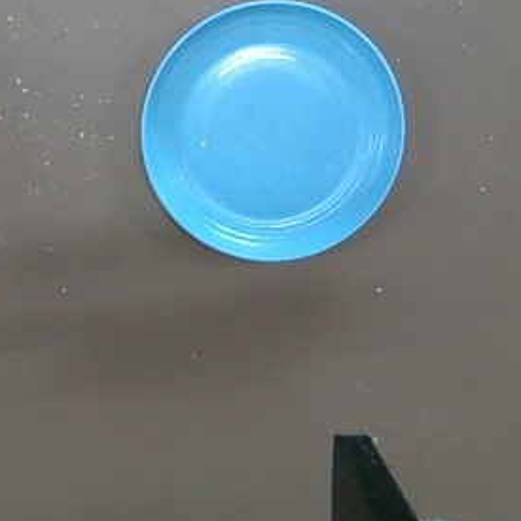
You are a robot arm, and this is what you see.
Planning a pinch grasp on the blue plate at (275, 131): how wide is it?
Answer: 0.196 m
